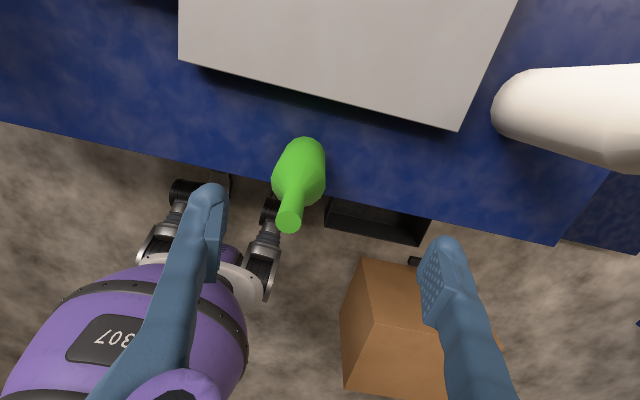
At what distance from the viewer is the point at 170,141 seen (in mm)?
429

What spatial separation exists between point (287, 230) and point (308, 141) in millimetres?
194

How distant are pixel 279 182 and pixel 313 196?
1.71 inches

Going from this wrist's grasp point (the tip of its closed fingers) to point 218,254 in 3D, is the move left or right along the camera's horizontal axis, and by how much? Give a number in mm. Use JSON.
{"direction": "left", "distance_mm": 42}

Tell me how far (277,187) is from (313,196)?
44 mm

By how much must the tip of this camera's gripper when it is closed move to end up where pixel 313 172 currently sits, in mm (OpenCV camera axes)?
(-12, -50, 173)

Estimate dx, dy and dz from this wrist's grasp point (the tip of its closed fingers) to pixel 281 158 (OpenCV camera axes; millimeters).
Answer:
(-54, -71, 204)

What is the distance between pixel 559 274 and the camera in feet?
5.264

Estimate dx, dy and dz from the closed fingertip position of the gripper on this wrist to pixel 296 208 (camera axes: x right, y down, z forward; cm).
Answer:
(-2.6, -0.9, 10.7)

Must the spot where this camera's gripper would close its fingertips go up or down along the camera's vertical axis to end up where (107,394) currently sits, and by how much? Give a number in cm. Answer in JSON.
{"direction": "down", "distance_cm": 1.9}

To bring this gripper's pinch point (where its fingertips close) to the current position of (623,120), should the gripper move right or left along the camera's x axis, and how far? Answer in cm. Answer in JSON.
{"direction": "right", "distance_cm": 26.1}

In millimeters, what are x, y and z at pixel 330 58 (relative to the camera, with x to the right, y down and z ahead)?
(14, -185, 340)

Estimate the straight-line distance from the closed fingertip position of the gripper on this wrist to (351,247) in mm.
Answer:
1446

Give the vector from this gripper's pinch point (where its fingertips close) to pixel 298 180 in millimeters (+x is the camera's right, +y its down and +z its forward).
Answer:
(-29, -39, 157)

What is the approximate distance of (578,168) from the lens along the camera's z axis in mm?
438

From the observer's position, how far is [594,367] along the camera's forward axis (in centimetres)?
196.8

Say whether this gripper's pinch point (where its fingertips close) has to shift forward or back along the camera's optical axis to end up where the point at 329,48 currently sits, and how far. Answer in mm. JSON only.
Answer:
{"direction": "forward", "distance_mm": 200}

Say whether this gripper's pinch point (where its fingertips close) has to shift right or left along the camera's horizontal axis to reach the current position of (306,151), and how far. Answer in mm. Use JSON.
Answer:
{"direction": "left", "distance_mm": 22}

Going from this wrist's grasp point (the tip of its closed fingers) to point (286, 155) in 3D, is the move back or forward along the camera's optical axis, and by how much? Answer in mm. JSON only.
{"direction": "forward", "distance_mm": 194}

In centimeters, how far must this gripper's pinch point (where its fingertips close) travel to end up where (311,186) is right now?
17.0
